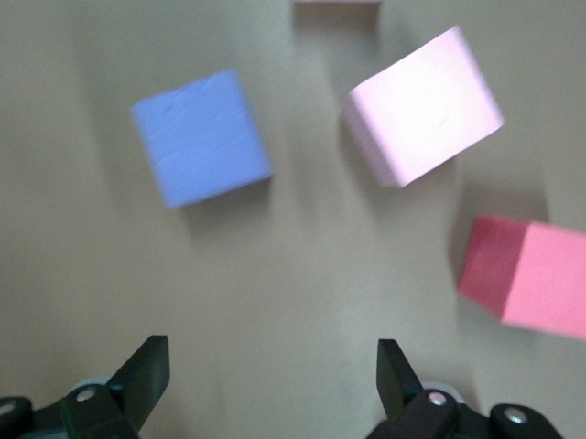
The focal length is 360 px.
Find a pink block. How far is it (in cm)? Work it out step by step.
Position in the image: (426, 105)
Edge pixels: (393, 64), (450, 157)
Span in pixels = sqrt((450 - 393)^2 + (157 - 64)^2) = 109 px
Real span: about 6.0 cm
Depth = focal length * real span / span in pixels = 360 * 6.0 / 109 = 19.8 cm
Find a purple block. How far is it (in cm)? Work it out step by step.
Position in the image: (200, 137)
Edge pixels: (182, 87), (220, 193)
Span in pixels = sqrt((220 - 182)^2 + (193 - 87)^2) = 113 px
Real span: about 6.1 cm
Depth = focal length * real span / span in pixels = 360 * 6.1 / 113 = 19.4 cm
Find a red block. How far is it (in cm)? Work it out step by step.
Position in the image: (526, 274)
Edge pixels: (518, 327), (540, 223)
Span in pixels = sqrt((540 - 518)^2 + (327 - 223)^2) = 106 px
Real span: about 6.1 cm
Depth = focal length * real span / span in pixels = 360 * 6.1 / 106 = 20.7 cm
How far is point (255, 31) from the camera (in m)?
0.244
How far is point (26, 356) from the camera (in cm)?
26.9
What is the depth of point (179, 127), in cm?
19.4
